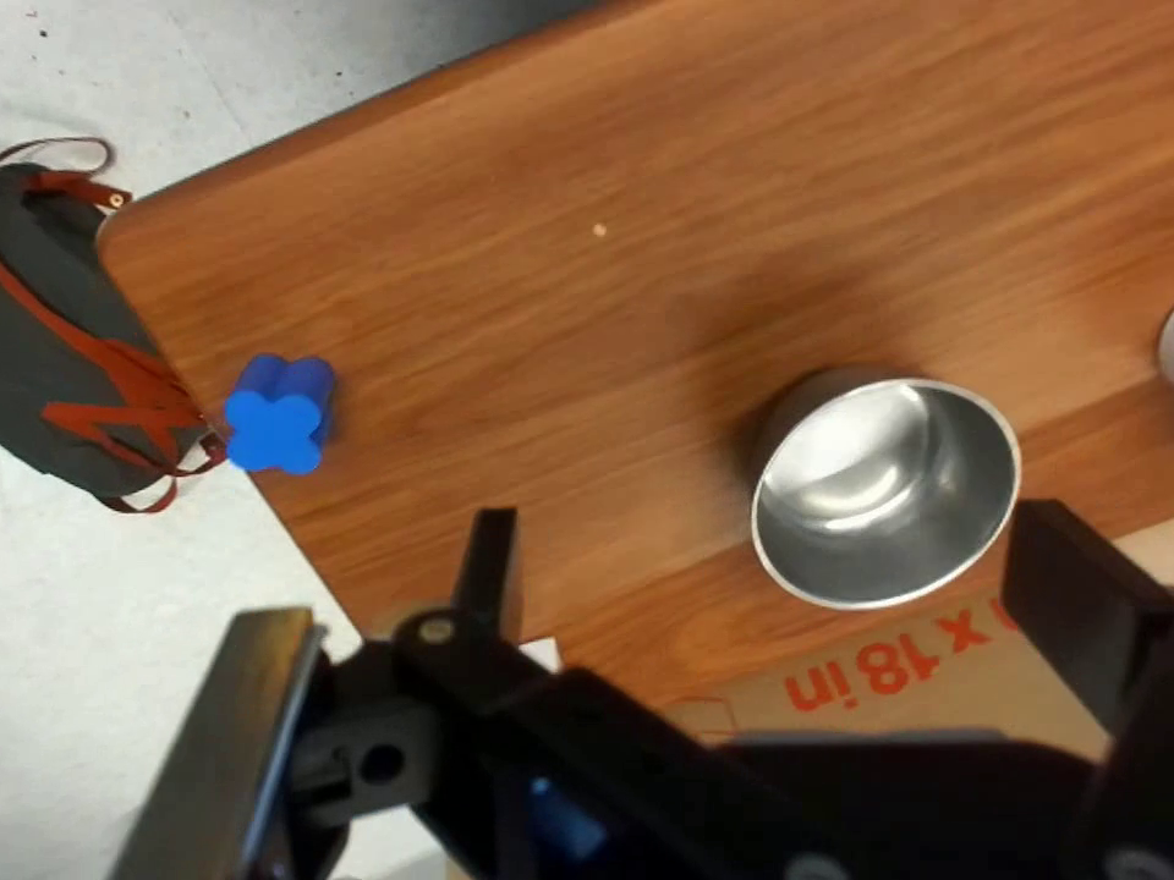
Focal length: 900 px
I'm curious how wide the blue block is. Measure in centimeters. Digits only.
3.9
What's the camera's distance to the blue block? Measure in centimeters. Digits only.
34.6
